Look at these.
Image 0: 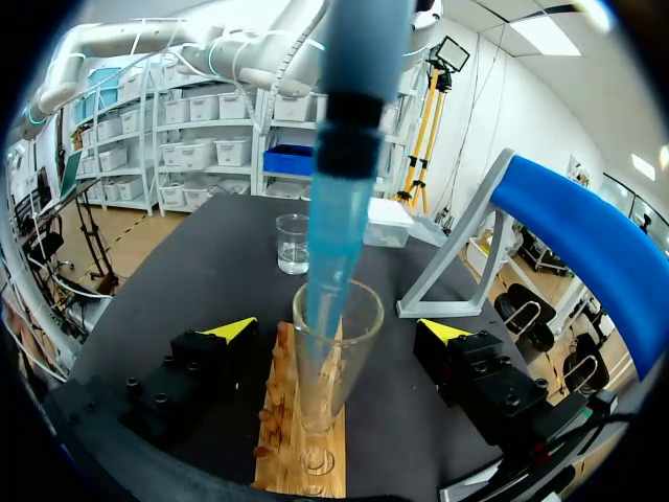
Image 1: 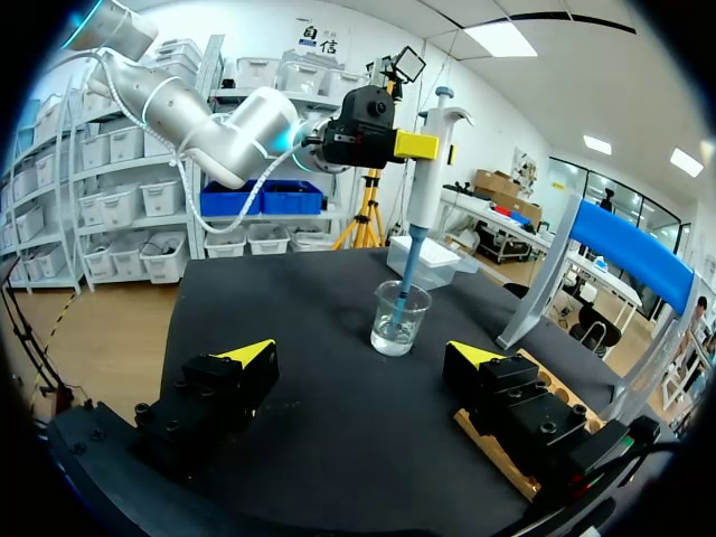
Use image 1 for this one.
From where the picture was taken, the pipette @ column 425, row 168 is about 20 cm away.
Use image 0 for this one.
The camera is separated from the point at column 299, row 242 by 32 cm.
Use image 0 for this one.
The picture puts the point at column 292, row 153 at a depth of 200 cm.
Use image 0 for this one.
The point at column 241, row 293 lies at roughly 30 cm from the camera.
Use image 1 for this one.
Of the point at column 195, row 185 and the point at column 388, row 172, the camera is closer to the point at column 195, row 185.
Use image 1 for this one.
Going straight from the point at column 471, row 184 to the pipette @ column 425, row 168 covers 338 cm.
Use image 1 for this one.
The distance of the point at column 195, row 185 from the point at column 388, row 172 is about 185 cm.
